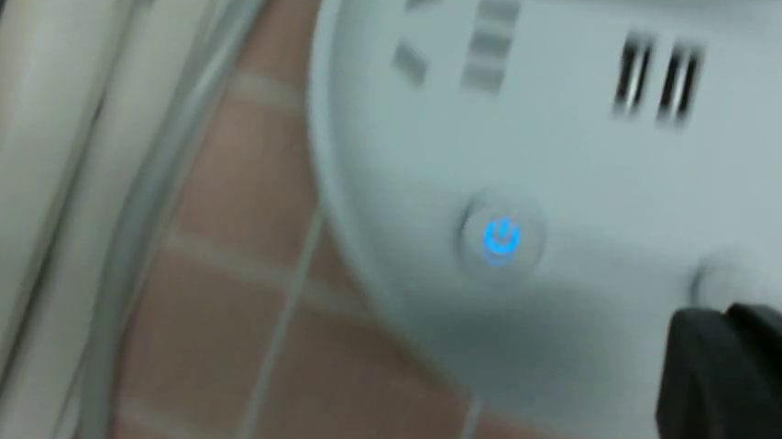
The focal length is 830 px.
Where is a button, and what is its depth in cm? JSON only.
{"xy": [502, 232], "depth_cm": 15.3}
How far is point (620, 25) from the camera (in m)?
0.15
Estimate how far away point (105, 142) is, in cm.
18.9
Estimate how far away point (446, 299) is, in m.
0.16
